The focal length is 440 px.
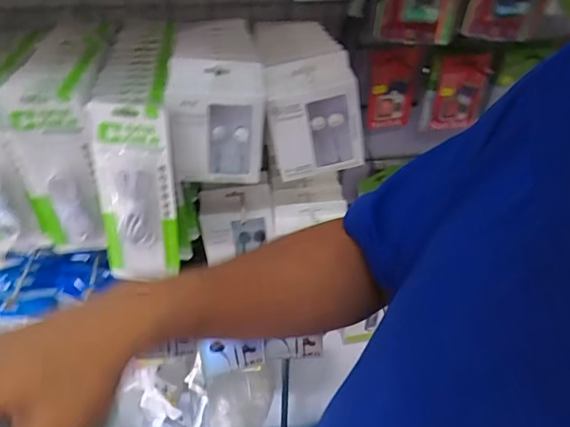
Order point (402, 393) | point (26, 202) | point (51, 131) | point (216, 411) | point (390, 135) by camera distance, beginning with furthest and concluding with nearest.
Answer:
point (216, 411), point (390, 135), point (26, 202), point (51, 131), point (402, 393)

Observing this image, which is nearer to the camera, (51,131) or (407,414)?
(407,414)

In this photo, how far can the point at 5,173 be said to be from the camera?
18.11 inches

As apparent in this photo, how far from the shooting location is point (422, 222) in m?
0.315

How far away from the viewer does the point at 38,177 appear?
0.457 metres

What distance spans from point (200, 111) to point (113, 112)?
81mm

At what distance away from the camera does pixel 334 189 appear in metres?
0.565

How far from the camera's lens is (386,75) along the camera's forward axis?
2.242ft

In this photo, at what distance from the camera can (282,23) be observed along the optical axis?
576 millimetres

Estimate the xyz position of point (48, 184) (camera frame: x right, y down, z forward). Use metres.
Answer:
(-0.246, -0.031, 0.461)

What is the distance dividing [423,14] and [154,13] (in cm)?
37.7

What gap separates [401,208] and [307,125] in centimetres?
15.5

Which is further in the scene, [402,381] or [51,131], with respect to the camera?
[51,131]

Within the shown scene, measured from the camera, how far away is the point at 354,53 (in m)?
0.651

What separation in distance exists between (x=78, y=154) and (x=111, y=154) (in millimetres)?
37

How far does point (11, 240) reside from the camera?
20.60 inches

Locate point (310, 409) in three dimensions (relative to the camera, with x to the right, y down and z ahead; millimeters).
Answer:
(83, 633, 1431)

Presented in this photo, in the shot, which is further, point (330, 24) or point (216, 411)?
point (216, 411)

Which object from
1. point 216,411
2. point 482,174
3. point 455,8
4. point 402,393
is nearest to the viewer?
point 482,174

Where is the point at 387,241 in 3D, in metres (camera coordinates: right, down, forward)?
(0.080, 0.022, 0.346)

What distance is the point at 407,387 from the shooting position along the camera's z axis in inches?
11.72

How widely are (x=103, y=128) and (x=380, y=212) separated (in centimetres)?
26.7

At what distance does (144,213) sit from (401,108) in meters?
0.477
